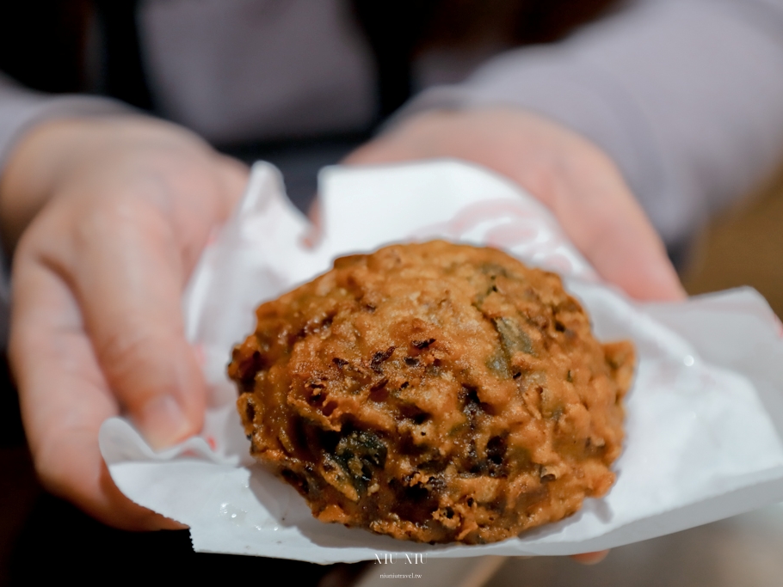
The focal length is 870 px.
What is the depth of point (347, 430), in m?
0.199
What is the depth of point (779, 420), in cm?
22.2
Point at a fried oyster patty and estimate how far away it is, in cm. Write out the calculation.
Location: (433, 393)
Edge pixels: (228, 371), (623, 413)
Size in pixels = sqrt((623 - 228)^2 + (413 - 371)^2) = 397 px
True size: about 9.3 cm
Depth = focal length * true size / size in pixels = 870 * 9.3 / 397 = 20.4 cm
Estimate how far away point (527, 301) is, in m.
0.218
